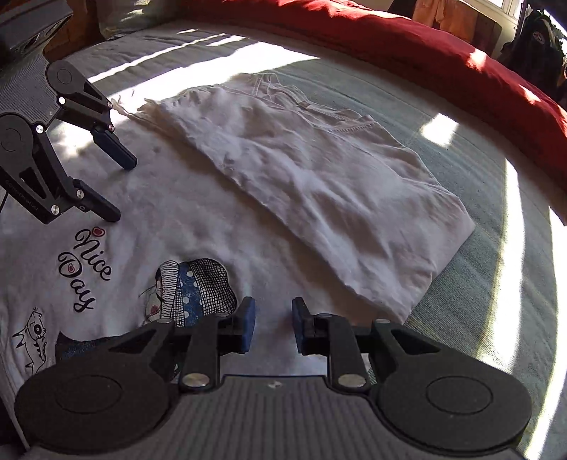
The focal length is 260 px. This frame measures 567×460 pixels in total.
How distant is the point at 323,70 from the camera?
1.366 ft

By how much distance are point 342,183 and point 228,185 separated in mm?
99

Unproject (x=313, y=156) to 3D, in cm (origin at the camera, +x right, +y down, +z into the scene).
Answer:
(3.9, -8.6, 25.0)

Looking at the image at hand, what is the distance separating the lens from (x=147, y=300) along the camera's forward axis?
0.16 m

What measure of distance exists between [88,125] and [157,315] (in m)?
0.18

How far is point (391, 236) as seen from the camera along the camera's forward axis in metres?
0.20

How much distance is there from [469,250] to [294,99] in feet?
0.93

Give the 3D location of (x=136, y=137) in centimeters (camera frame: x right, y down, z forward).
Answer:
(-15.8, -12.3, 25.9)

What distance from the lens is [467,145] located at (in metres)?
0.32

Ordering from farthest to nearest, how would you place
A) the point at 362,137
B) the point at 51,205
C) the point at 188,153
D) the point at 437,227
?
the point at 362,137 > the point at 188,153 > the point at 437,227 > the point at 51,205

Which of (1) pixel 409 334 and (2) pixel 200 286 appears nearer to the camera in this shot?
(1) pixel 409 334

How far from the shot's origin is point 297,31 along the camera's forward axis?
0.55m

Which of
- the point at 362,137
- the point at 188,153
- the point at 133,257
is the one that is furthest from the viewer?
the point at 362,137

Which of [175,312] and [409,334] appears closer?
[409,334]

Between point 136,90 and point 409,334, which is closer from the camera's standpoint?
point 409,334

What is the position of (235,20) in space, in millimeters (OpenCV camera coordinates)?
(-126, -740, 636)

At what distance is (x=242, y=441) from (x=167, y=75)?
50.5cm

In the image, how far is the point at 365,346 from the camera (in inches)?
3.46

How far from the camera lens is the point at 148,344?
6.9 cm

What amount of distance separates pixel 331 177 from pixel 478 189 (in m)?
0.21

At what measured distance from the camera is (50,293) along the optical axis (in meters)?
0.15

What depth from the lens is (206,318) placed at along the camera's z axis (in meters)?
0.09

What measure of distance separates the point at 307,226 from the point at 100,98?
0.23 m
